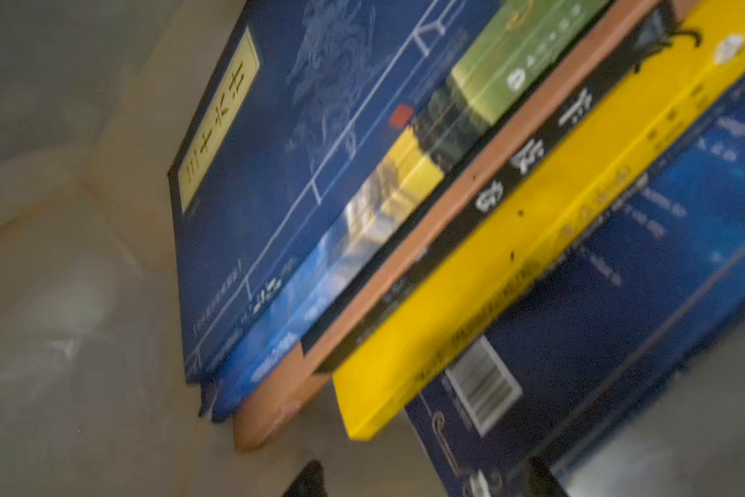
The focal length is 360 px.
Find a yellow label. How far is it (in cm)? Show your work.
Pixel: (244, 64)
Opposite edges: (180, 197), (254, 45)
Span in pixels = sqrt((254 - 180)^2 + (197 - 45)^2) = 169 px
Real span ≈ 8.2 cm
Depth = focal length * real span / span in pixels = 360 * 8.2 / 169 = 17.5 cm
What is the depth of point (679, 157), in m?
0.096
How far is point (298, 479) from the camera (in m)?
0.083
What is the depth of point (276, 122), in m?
0.138
